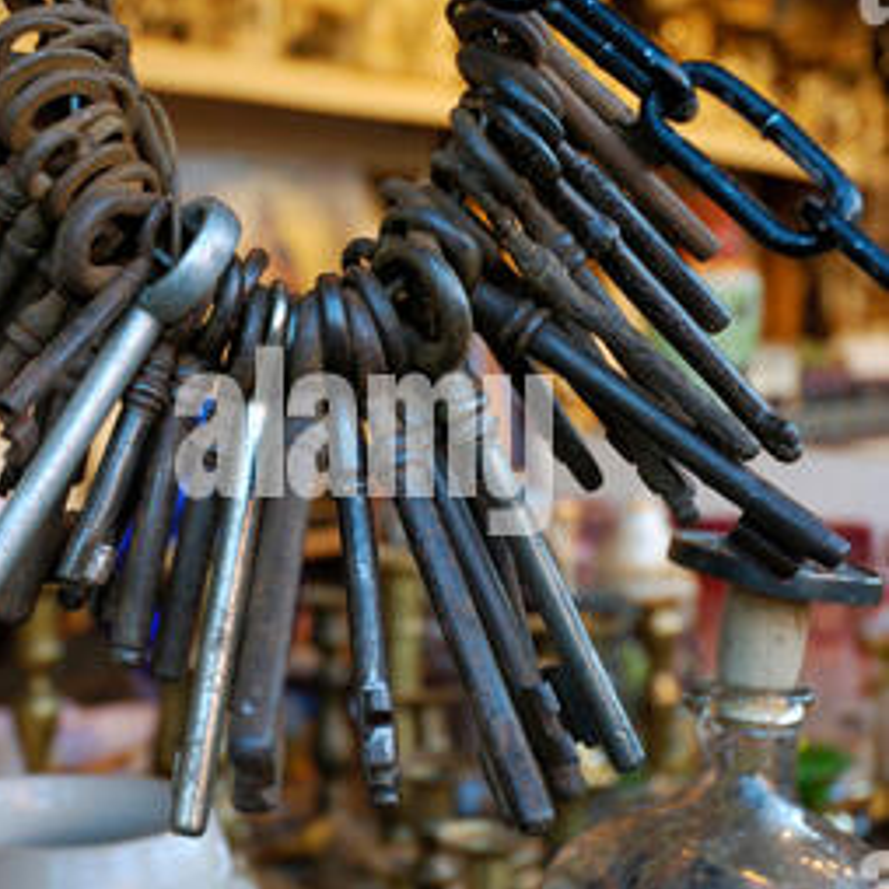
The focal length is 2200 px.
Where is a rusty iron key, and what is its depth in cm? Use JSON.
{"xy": [271, 607], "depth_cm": 52.3}
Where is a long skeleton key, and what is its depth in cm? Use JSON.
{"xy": [222, 617], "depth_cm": 52.4}
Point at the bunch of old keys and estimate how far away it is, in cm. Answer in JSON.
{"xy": [397, 306], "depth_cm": 57.9}
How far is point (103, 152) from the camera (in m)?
0.56
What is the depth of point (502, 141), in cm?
58.7
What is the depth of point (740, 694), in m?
0.67
